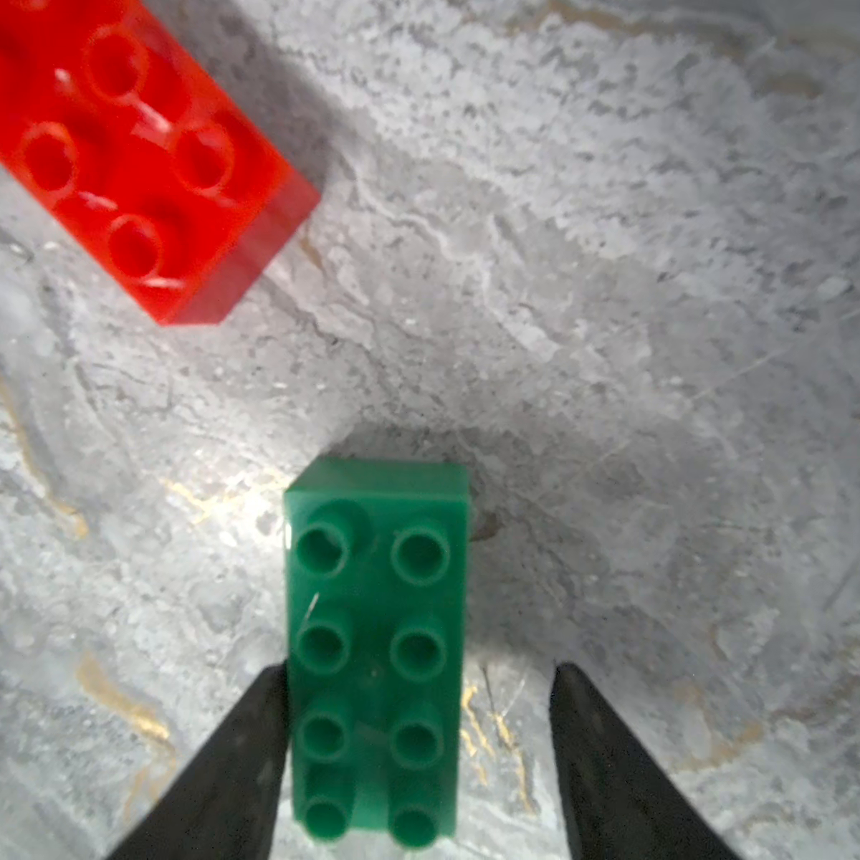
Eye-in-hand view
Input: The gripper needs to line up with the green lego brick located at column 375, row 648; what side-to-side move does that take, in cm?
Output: left by 0.9cm
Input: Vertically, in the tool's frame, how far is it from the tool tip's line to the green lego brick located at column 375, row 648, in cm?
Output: up by 1.9cm
